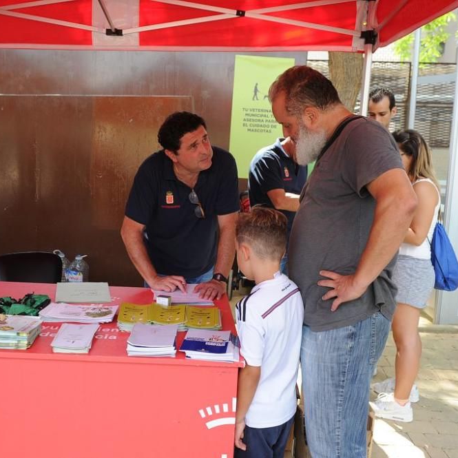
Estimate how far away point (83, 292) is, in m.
2.688
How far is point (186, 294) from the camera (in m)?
2.602
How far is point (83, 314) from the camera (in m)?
2.363
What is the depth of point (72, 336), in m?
2.016
